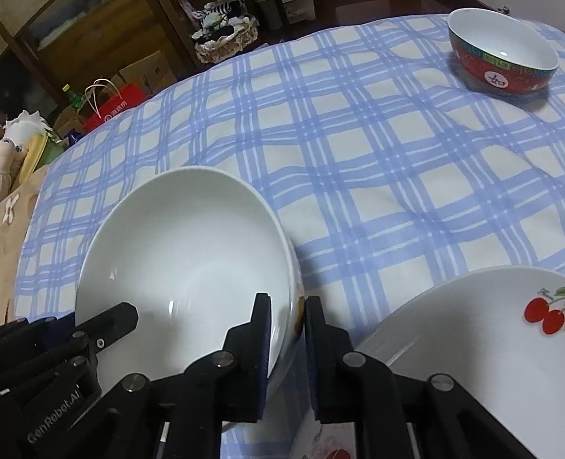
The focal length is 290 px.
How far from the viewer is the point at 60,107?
3.568 feet

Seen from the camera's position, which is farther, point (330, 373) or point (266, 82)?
point (266, 82)

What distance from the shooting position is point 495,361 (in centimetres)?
10.8

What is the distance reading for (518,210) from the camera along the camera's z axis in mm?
137

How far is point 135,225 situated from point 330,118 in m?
0.169

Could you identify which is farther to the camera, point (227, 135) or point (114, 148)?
point (114, 148)

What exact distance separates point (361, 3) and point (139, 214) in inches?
72.62

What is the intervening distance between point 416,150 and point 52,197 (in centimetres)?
43.7

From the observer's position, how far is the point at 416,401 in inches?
2.48

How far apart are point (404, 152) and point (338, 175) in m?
0.051

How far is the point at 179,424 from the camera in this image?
0.168 feet

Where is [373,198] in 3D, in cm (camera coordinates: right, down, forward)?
(5.7, -2.0, 17.6)

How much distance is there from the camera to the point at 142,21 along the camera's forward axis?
896mm

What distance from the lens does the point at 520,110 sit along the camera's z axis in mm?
170

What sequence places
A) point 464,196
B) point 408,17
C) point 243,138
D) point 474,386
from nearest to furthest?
point 474,386 < point 464,196 < point 243,138 < point 408,17

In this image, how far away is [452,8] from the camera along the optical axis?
1.134 m

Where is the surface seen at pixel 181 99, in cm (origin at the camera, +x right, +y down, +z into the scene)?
(-11.9, -15.3, 30.3)

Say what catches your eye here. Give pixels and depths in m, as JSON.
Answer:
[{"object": "cherry plates", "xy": [499, 368], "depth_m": 0.106}]
